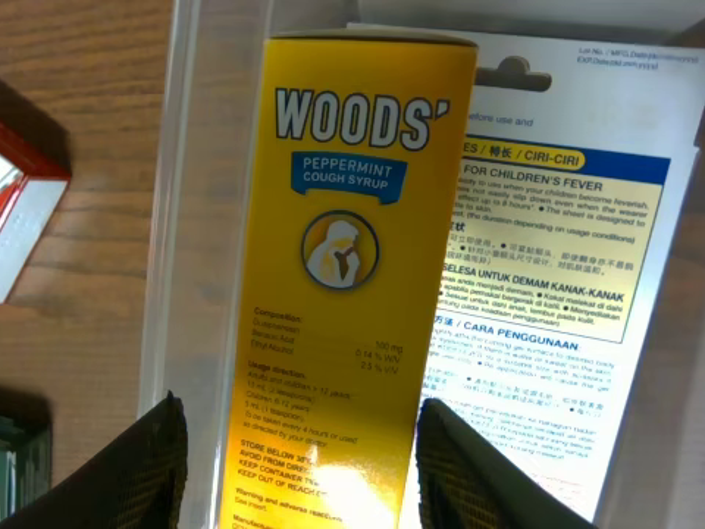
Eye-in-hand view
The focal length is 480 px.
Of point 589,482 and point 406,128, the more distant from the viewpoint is point 589,482.
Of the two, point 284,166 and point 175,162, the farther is point 175,162.
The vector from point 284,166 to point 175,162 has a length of 11.2 cm.
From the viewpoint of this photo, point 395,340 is 9.4 cm away.
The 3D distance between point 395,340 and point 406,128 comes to 4.0 cm.
